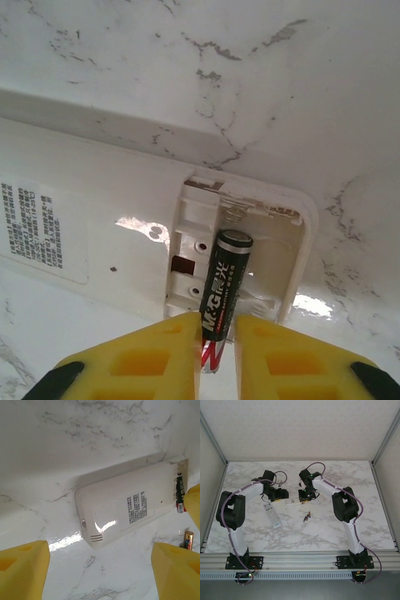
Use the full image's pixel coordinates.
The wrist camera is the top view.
Gripper-to-white remote control at 75,225 alignment offset, please. Give it in inches.
1.7 to the left; 1.0 up

What two moves in the plane at right angles to the fingers would put the TCP in line with the battery at 226,283, in inches?
0.1 to the right; 0.5 up

How far back from the lens is the battery at 226,283, in inches? Leave out the unit.
3.6

